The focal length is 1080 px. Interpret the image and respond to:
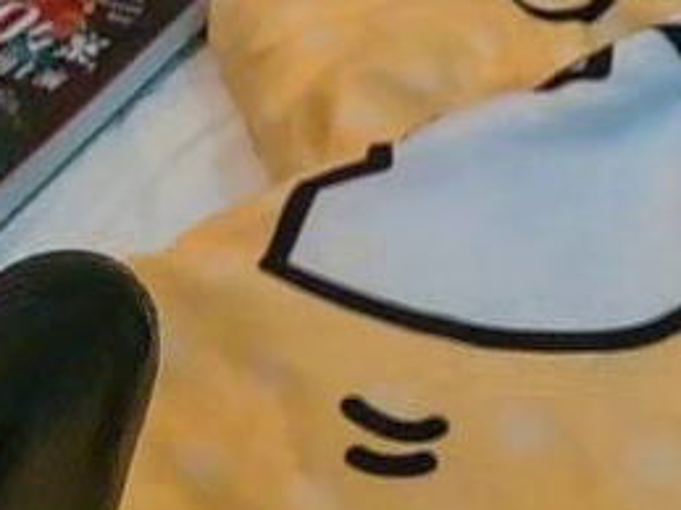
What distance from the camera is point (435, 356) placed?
23.7 cm

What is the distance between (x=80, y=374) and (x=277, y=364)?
0.161 metres

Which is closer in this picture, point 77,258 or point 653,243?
point 77,258

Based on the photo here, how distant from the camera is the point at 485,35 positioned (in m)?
0.332

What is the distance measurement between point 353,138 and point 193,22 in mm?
125

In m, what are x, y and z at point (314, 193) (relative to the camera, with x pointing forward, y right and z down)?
(0.269, -0.006, -0.015)

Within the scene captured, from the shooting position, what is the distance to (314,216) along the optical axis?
0.264m

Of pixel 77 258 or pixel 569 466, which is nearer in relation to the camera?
pixel 77 258

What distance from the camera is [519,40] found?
0.329 meters

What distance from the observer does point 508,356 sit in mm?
235

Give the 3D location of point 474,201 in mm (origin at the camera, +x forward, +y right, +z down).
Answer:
(259, 33, -13)

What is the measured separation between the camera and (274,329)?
9.81 inches

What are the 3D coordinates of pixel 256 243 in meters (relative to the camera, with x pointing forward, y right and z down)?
(0.265, -0.020, -0.003)

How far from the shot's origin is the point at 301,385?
0.791 feet

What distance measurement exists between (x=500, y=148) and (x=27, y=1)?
21.3 cm

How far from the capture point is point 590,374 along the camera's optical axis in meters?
0.230

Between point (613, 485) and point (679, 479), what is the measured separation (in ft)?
0.044

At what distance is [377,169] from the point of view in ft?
0.882

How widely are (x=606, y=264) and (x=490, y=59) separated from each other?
0.098m

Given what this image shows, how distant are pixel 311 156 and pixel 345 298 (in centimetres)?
6.4
